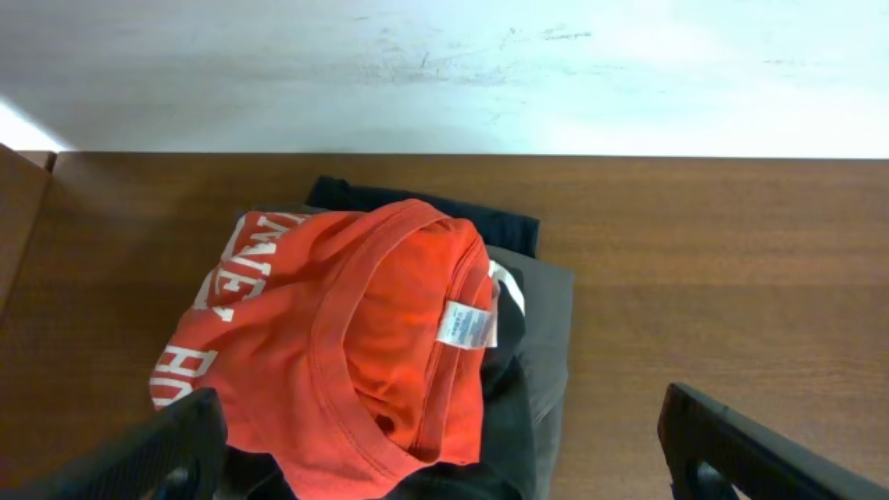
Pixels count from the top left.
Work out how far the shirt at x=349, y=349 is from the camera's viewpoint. 281 mm
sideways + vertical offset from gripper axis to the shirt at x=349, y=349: left: 60 mm and down: 107 mm
